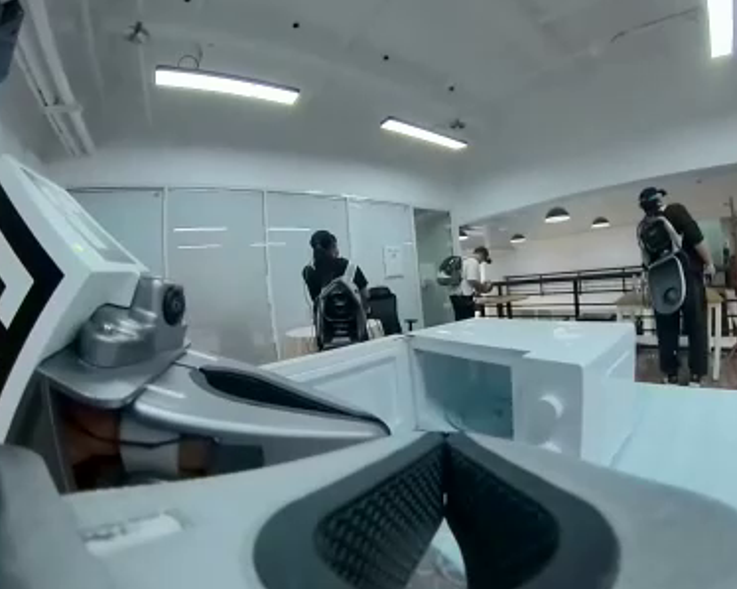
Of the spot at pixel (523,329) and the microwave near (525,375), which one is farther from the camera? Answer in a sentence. Of the pair the microwave near (525,375) and the spot at pixel (523,329), the one farther out is the spot at pixel (523,329).
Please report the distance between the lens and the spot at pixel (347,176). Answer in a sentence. The scene depth at the spot at pixel (347,176) is 4096 mm.
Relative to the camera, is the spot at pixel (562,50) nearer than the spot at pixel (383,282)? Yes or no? yes
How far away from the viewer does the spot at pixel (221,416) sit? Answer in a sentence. Along the camera's viewing axis, the spot at pixel (221,416) is 101 mm out.
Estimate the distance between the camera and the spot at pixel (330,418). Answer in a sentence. The range from the camera to the spot at pixel (330,418) is 123 mm.
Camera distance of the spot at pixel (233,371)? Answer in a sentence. The camera is separated from the spot at pixel (233,371) by 147 mm.
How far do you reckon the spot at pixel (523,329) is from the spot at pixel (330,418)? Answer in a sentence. Measured point to point, the spot at pixel (523,329) and the spot at pixel (330,418) are 563 mm apart.
